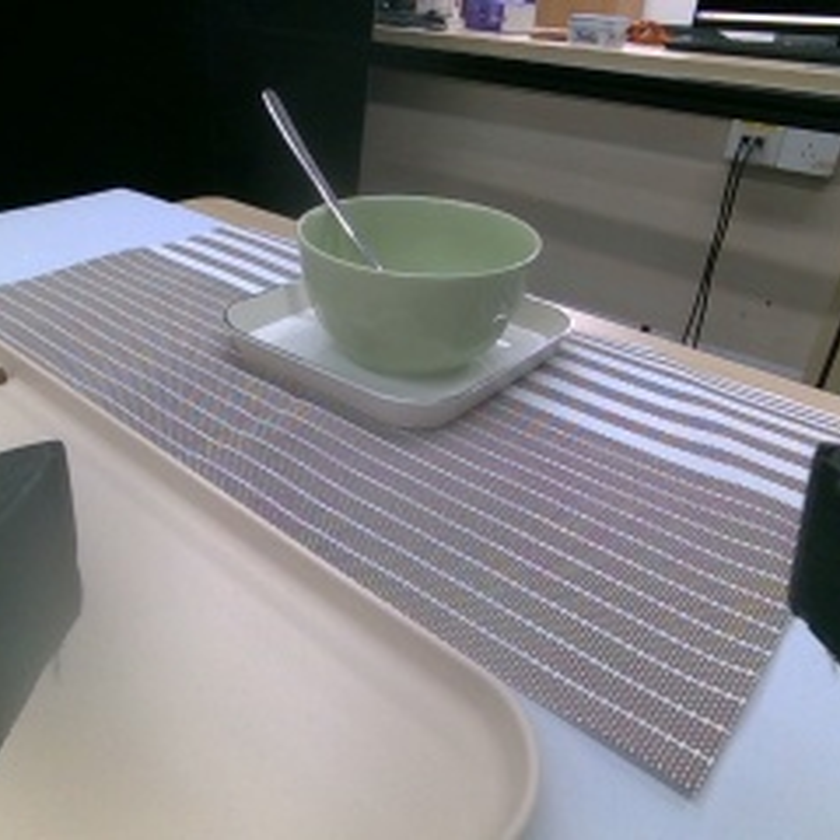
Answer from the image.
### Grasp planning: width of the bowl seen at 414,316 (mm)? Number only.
100

